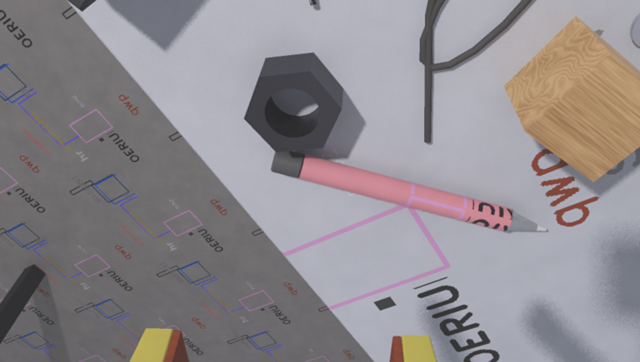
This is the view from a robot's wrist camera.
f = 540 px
fingertip distance (the nut near (287, 125)) (cm) = 15
distance camera to the block near (580, 100) (cm) = 21
left/right shift for the marker near (399, 191) (cm) = 4 right
Euclidean distance to pixel (333, 56) from fingertips (cm) = 15
